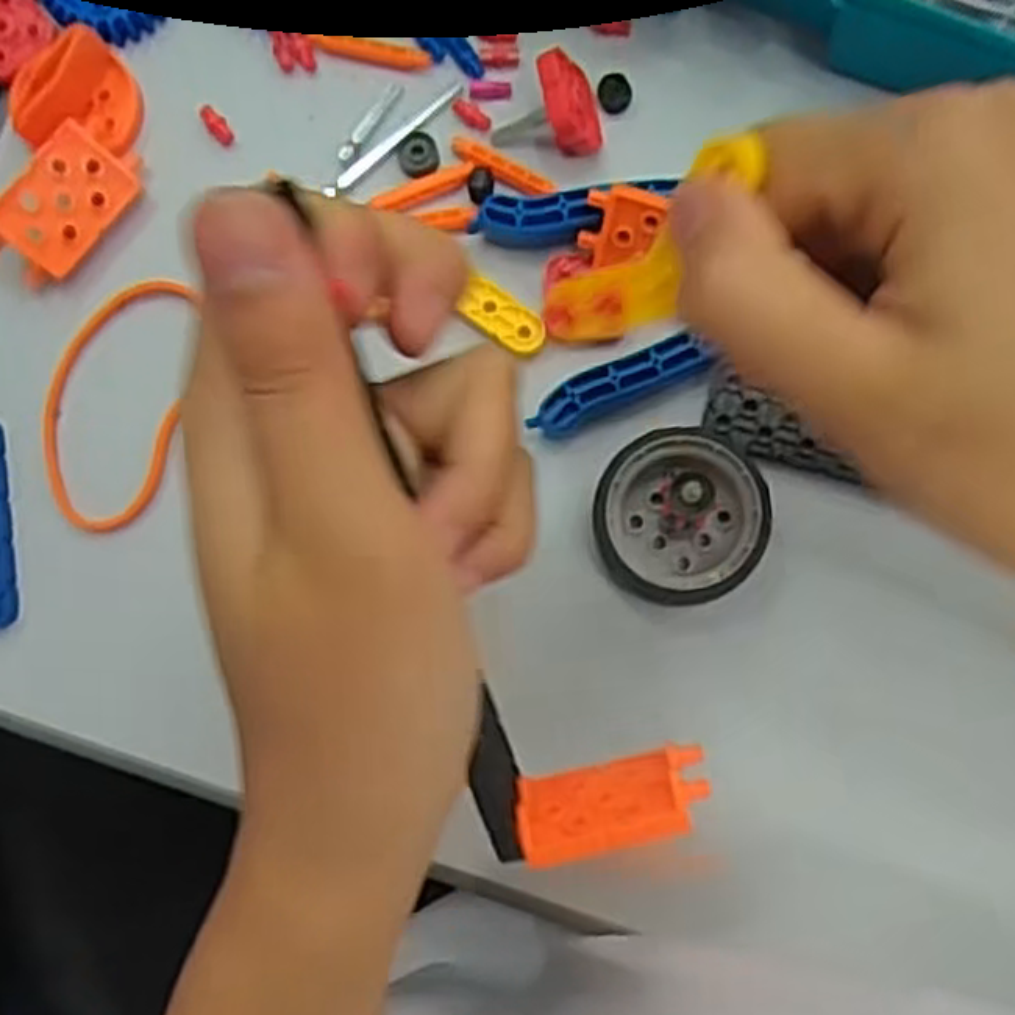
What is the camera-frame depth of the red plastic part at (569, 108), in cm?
32.0
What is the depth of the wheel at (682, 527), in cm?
31.4
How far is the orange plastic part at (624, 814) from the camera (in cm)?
25.5
